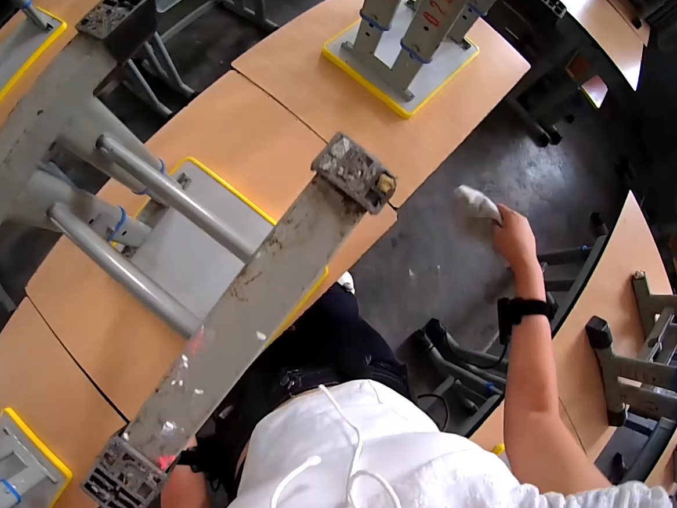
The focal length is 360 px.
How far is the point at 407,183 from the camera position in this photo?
702mm

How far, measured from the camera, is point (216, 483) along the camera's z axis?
429 millimetres

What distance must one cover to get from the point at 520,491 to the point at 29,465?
88.1 cm

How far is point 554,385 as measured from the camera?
1.187ft

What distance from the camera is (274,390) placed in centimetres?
43.3

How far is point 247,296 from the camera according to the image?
21.0 centimetres

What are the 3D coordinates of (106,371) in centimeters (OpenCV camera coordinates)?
(-45.4, 22.4, 56.8)

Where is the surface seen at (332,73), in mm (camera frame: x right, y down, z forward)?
(6, -376, 680)

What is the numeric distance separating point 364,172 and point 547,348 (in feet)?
1.162

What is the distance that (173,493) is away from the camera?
0.332 m

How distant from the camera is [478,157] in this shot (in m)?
1.547

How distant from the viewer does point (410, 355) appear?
132.2 cm

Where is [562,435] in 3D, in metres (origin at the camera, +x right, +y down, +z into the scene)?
(0.236, 0.161, 0.272)

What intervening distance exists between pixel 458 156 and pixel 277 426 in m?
1.450

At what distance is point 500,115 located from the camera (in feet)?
5.082
